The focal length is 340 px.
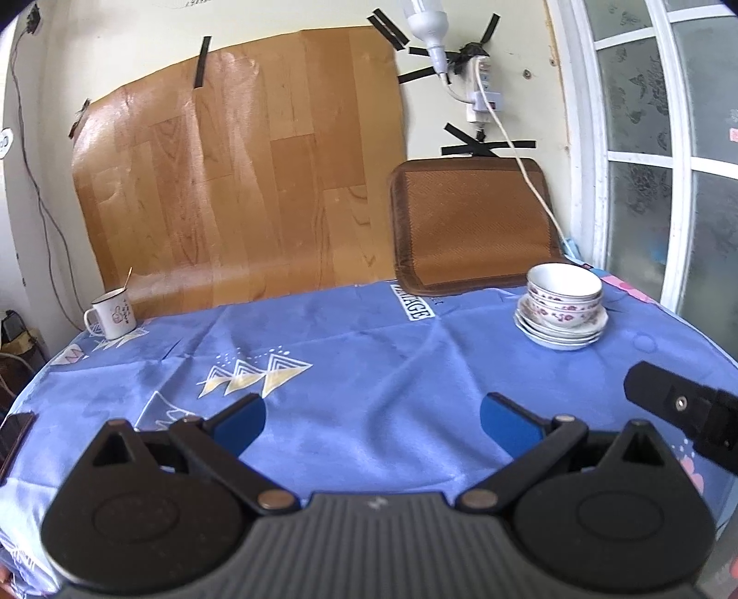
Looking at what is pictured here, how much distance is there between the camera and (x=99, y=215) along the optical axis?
1.863ft

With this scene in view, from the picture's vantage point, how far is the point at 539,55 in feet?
1.832

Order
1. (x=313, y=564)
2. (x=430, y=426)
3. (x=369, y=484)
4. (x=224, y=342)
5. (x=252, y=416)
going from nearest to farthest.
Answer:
(x=313, y=564) → (x=252, y=416) → (x=369, y=484) → (x=430, y=426) → (x=224, y=342)

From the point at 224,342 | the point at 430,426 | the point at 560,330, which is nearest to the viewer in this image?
the point at 430,426

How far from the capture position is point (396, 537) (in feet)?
0.160

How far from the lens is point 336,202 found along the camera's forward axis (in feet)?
2.153

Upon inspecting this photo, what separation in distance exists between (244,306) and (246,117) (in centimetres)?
37.7

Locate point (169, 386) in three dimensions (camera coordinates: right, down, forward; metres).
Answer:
(-0.256, 0.086, 0.360)

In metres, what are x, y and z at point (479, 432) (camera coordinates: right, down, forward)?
(0.086, 0.098, 0.269)

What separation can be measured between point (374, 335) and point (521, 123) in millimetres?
591

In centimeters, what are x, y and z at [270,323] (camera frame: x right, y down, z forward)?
(-16.6, 1.1, 51.9)

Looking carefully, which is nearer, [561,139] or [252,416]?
[252,416]

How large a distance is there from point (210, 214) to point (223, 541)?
71.1cm

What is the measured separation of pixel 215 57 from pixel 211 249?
420 mm

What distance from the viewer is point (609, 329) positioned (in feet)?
1.206

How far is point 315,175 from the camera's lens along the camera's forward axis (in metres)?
0.627

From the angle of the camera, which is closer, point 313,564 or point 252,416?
point 313,564

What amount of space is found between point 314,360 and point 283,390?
0.203 feet

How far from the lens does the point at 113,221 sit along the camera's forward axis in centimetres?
58.5

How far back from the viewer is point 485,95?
0.517 m

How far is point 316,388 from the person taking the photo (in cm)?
34.6

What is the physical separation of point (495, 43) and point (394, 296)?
0.618 metres
